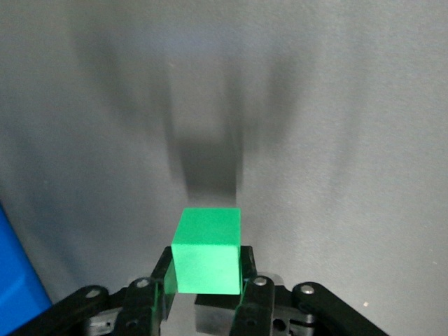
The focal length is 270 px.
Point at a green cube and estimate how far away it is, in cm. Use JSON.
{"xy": [206, 245], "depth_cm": 13.7}
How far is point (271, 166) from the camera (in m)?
0.179
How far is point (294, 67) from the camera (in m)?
0.150
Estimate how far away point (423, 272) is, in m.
0.197
